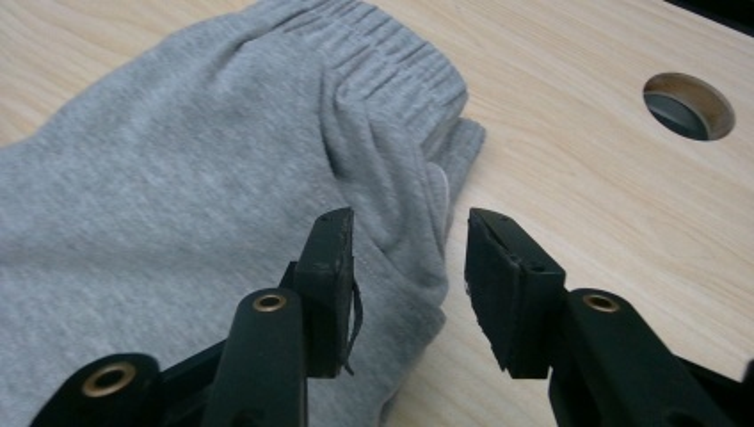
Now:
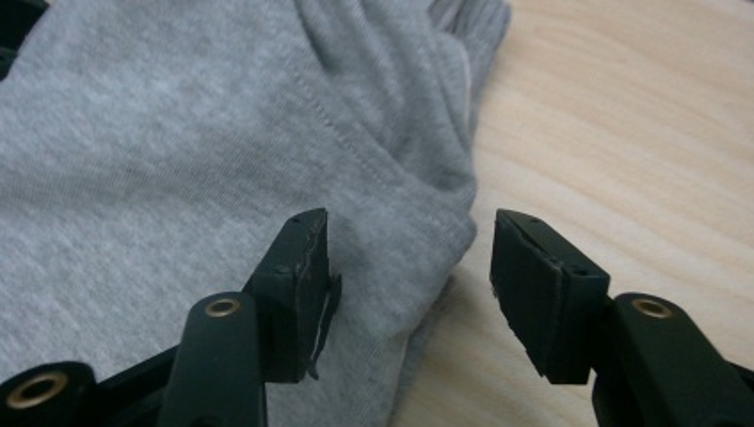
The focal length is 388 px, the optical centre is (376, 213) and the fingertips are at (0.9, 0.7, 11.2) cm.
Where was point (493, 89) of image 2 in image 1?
[468, 190]
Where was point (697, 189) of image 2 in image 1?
[619, 286]
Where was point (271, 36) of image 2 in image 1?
[299, 154]
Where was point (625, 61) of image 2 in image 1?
[574, 174]
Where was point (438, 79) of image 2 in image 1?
[427, 204]
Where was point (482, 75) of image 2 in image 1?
[460, 183]
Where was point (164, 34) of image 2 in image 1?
[215, 138]
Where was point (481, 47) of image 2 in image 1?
[459, 162]
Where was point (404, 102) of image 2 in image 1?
[399, 214]
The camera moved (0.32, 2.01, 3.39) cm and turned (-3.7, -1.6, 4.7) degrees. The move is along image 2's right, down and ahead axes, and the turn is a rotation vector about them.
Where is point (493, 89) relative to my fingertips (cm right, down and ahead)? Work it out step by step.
In image 1: (468, 190)
Lens distortion: small
Corrected for the turn = (468, 190) rotated by (3.7, 1.6, -4.7) degrees = (477, 156)
Parallax in y = 156 - 89 = 67 px
Pixels from centre = 156 - 213 = -57 px
Depth = (focal length * move down - pixels from centre * move ahead) / parallax = (388 * 2.01 - (-57) * 3.39) / 67 = (779.88 - (-193.23)) / 67 = 973.11 / 67 = 14.5 cm
Right of the camera = (x - centre x) * depth / focal length = (493 - 376) * 14.5 / 388 = 4.4 cm
Down from the camera = (y - centre y) * depth / focal length = (89 - 213) * 14.5 / 388 = -4.6 cm
Offset = (right, down, depth) - fingertips = (4.4, -4.6, 14.5) - (0.9, 0.7, 11.2) = (3.5, -5.3, 3.3) cm
Between the fingers? no
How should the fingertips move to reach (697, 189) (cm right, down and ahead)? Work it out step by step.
In image 1: (619, 286)
Lens distortion: small
Corrected for the turn = (619, 286) rotated by (3.7, 1.6, -4.7) degrees = (636, 241)
Parallax in x = 636 - 697 = -61 px
Pixels from centre = 636 - 376 = 260 px
Depth = (focal length * move right - pixels from centre * move ahead) / parallax = (388 * 0.32 - 260 * 3.39) / (-61) = (124.16 - 881.4) / (-61) = -757.24 / (-61) = 12.4 cm
Right of the camera = (x - centre x) * depth / focal length = (697 - 376) * 12.4 / 388 = 10.3 cm
Down from the camera = (y - centre y) * depth / focal length = (189 - 213) * 12.4 / 388 = -0.8 cm
Offset = (right, down, depth) - fingertips = (10.3, -0.8, 12.4) - (0.9, 0.7, 11.2) = (9.4, -1.5, 1.2) cm
Between the fingers? no
